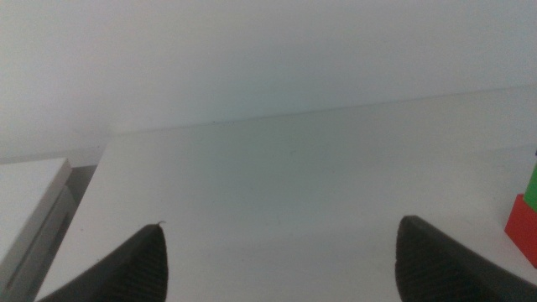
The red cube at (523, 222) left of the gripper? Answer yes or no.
no

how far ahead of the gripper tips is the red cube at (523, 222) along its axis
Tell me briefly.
About 0.212m.

